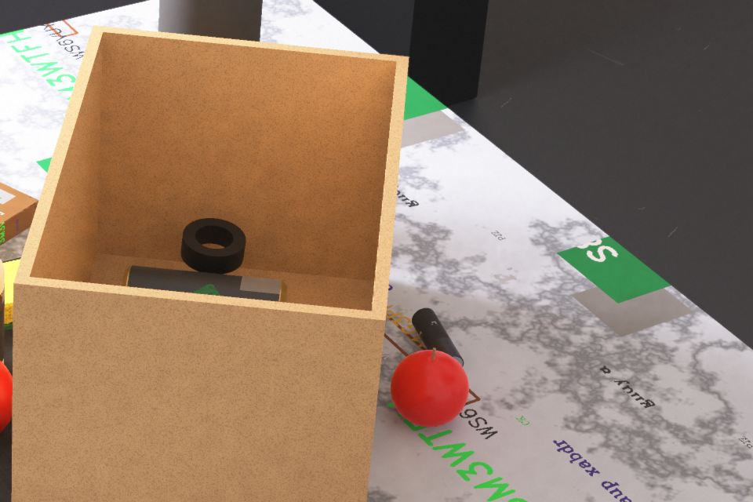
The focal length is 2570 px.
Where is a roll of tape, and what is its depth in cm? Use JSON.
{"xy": [212, 235], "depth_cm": 215.3}
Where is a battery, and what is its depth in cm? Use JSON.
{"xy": [434, 333], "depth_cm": 212.7}
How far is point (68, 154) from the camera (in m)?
1.947
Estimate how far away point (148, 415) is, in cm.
184.2
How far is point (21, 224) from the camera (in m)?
2.231
